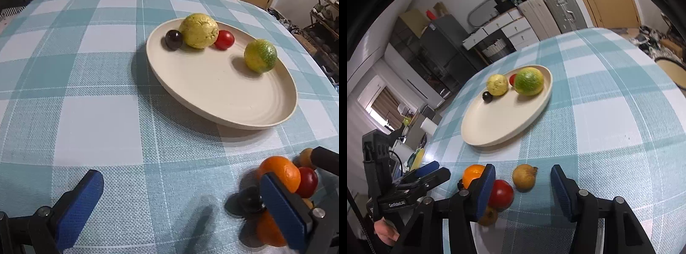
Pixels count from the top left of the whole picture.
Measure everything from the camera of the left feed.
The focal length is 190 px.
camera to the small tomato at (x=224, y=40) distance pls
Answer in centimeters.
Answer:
24.8 centimeters.
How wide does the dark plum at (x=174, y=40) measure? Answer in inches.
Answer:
0.9 inches.
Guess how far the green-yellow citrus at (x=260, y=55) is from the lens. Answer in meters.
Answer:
0.217 meters.
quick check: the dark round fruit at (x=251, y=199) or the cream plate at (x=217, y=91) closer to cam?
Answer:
The dark round fruit.
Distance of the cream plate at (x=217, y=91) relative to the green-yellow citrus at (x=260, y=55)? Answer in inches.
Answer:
3.1 inches.
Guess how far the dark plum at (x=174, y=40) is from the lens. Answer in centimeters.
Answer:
22.1 centimeters.
